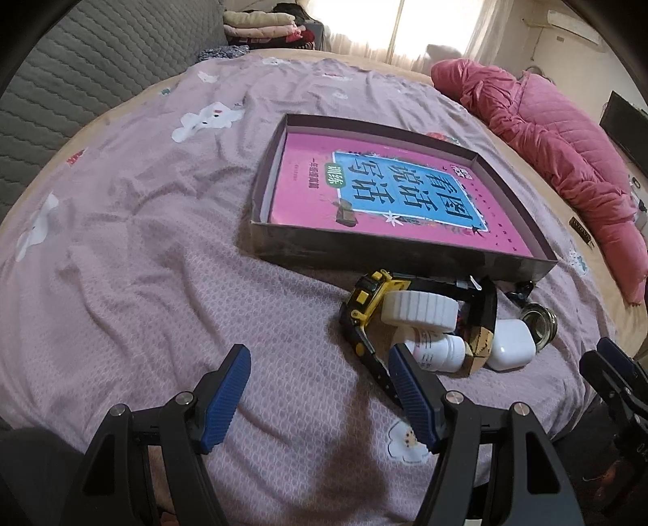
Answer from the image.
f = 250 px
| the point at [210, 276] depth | 15 centimetres. |
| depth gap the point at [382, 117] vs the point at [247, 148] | 12 centimetres. |
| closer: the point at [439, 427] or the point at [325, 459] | The point at [439, 427]. |
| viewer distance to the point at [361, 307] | 14 centimetres. |
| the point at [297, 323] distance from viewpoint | 15 centimetres. |
